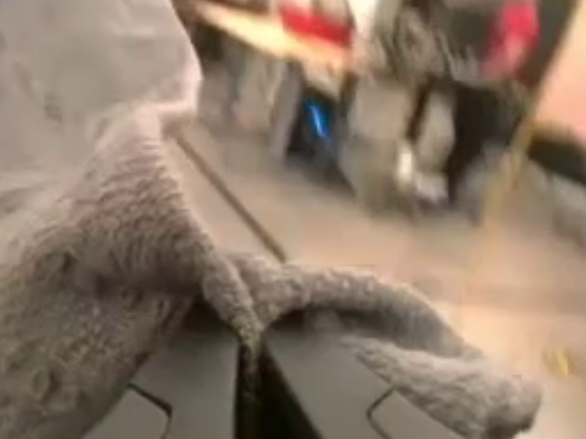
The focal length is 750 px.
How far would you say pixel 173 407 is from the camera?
69 millimetres

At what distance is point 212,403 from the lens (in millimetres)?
71

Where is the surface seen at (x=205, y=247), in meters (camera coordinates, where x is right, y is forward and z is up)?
(-0.013, 0.107, -0.004)

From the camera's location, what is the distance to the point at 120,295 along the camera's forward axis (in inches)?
4.59

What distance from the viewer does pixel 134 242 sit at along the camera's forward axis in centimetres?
11.1

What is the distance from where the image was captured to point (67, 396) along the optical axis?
11.7 cm

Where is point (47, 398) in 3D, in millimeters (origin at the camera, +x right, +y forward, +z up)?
(-41, 118, -30)

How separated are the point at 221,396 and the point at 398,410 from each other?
0.017 metres

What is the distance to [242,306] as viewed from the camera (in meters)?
0.098

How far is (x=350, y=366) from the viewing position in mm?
83

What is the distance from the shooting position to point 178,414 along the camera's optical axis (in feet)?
0.224

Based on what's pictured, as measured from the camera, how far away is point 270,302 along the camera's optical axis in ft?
0.334

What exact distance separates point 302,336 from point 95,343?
4.2cm

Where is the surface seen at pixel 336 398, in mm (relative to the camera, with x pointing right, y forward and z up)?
(4, 75, -18)

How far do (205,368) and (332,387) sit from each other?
0.013 metres
